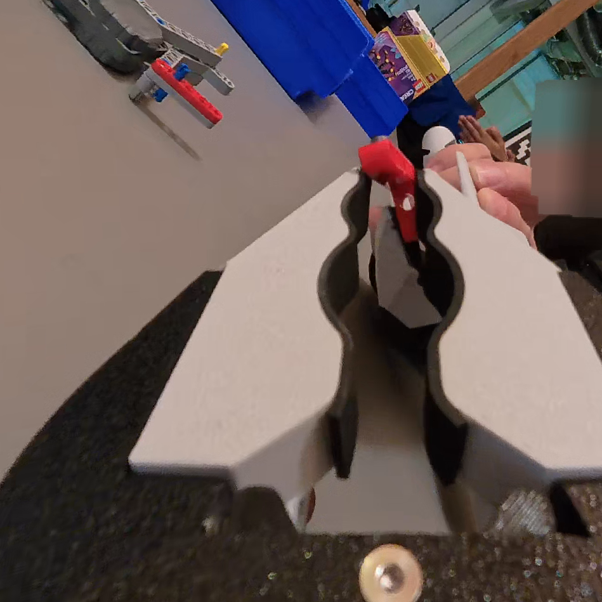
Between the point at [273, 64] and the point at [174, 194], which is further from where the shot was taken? point at [273, 64]
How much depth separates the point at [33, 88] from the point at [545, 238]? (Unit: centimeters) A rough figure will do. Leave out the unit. 6
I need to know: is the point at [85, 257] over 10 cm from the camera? Yes
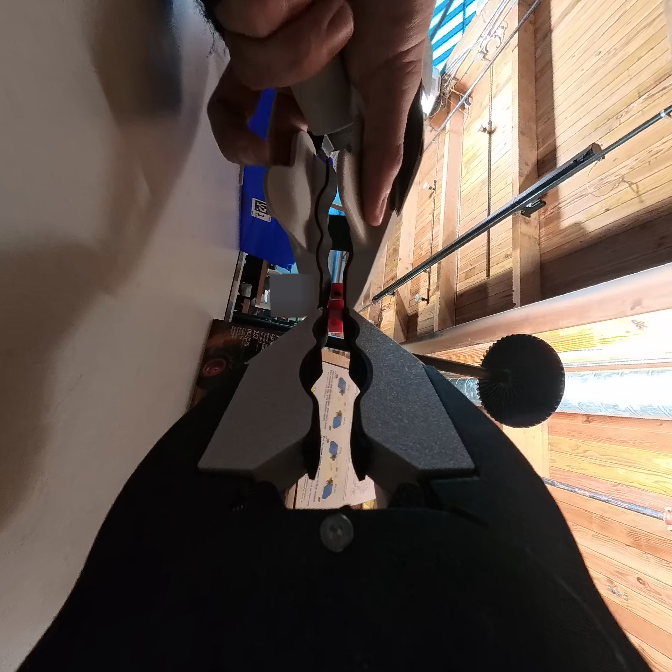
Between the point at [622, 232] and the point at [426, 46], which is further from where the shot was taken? point at [622, 232]
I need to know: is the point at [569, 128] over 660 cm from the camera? No
